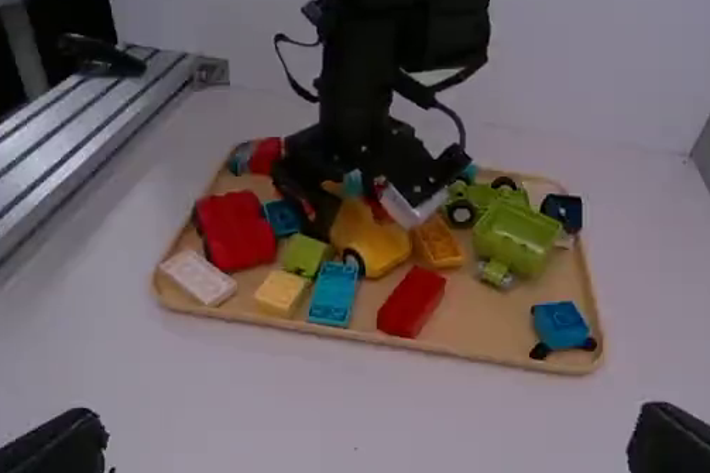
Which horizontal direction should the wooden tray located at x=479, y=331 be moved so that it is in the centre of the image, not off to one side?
left

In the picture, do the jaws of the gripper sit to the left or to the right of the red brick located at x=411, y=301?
left

